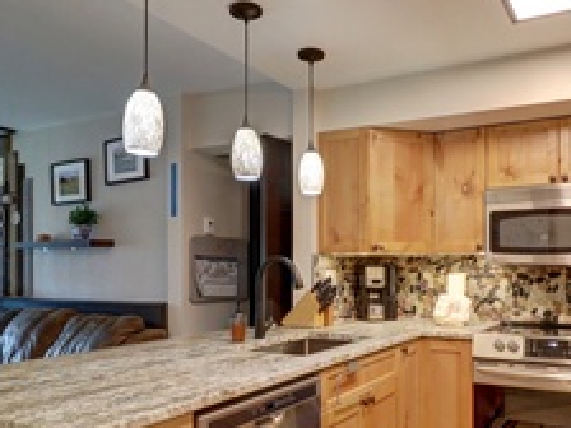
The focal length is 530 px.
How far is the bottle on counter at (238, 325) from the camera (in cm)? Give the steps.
Edges: (240, 308), (237, 343)
True span ≈ 16.1 cm
Span in pixels = √((240 - 237)² + (343 - 308)²) = 35 px
Distance = focal length · true span / span in pixels = 530 · 16.1 / 35 = 243.8 cm
